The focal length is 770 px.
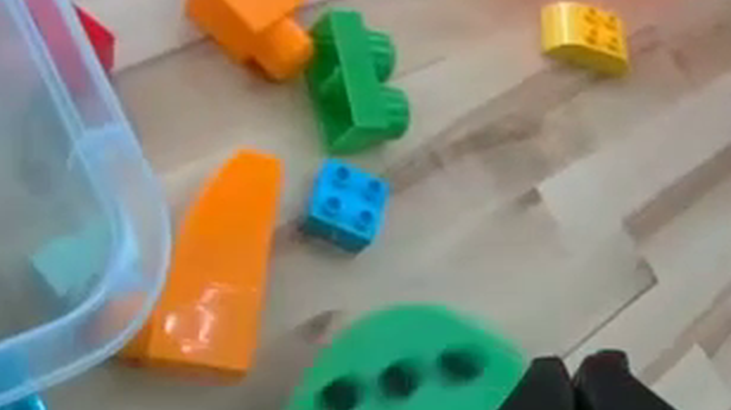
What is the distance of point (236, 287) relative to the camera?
316 mm

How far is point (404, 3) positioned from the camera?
1.457 ft

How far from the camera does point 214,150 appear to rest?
36.9cm

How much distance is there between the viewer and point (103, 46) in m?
0.343

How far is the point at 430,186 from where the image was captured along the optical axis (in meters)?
0.406

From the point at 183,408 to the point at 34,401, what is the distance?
2.24 inches

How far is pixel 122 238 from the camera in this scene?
0.197 m

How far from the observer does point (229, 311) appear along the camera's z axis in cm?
31.1

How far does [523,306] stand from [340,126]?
133 mm

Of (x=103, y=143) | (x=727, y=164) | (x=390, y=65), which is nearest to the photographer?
(x=103, y=143)

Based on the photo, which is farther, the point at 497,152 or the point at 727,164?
the point at 727,164

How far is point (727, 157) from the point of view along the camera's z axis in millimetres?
504

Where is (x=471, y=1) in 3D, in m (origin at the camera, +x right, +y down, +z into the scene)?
(0.064, -0.122, 0.464)

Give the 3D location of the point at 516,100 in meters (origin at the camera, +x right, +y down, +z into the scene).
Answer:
(0.089, -0.062, 0.450)

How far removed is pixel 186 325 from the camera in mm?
303

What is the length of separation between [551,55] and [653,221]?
0.399 feet

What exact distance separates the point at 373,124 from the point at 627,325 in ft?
0.611

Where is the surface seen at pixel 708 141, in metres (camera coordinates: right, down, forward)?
(0.235, -0.045, 0.502)

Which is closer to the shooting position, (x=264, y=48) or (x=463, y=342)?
(x=463, y=342)

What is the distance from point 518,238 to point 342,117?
118mm

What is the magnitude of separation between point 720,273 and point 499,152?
17.0 centimetres

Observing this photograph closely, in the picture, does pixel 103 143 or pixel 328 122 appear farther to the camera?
pixel 328 122

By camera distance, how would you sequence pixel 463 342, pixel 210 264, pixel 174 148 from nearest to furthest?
pixel 463 342, pixel 210 264, pixel 174 148
